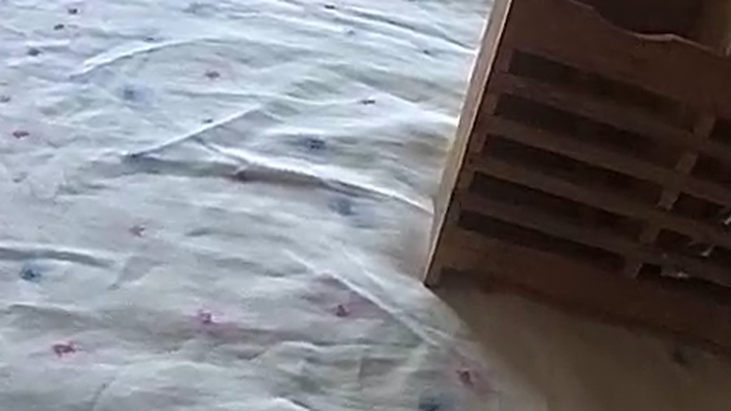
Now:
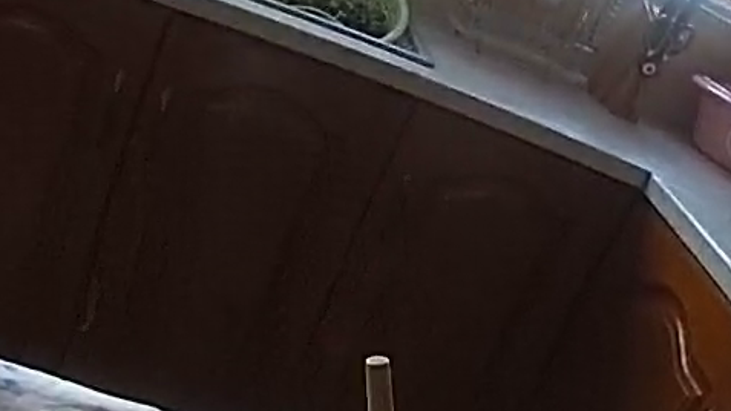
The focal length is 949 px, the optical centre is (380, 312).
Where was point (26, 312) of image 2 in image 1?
hidden
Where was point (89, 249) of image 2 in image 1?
out of view
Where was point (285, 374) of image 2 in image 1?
hidden
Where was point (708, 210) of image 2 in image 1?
out of view
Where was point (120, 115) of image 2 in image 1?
out of view
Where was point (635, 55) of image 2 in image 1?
out of view
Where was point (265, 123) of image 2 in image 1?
out of view
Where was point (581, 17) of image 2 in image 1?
out of view
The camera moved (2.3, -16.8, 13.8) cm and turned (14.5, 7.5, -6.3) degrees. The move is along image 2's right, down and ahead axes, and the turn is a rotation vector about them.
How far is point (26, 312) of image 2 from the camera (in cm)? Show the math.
Same point in image 1: hidden, so can't triangulate
Depth by eye ≈ 137.6 cm
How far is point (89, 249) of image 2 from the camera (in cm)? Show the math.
Same point in image 1: out of view, so can't triangulate
Depth by eye ≈ 133.5 cm
